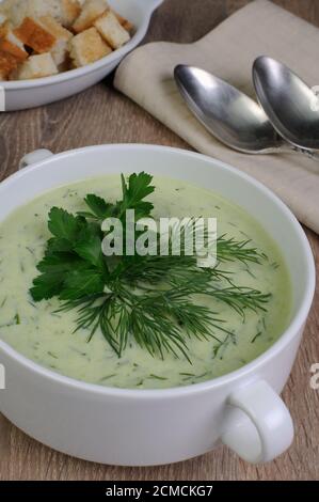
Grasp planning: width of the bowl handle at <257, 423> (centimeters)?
2.7 cm.
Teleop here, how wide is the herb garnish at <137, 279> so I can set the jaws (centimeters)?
8.4 cm.
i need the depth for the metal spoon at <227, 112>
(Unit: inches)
23.7 in.
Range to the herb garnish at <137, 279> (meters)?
0.467 m.
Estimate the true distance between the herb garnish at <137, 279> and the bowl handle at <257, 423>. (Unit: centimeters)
8.2 cm.
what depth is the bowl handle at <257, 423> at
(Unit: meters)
0.413 m.
